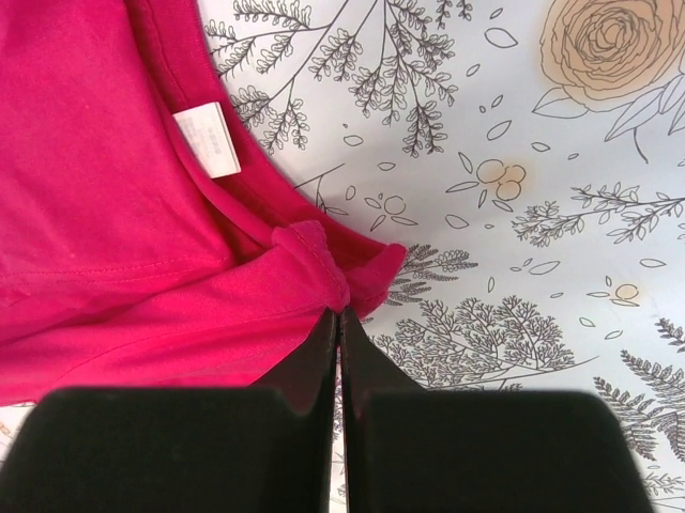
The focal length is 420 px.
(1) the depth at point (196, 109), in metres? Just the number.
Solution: 0.145
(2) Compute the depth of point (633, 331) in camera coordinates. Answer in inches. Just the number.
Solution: 6.6
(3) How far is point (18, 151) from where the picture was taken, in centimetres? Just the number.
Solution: 17.9
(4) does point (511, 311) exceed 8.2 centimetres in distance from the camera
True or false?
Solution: true
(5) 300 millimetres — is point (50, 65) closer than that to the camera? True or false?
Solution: true
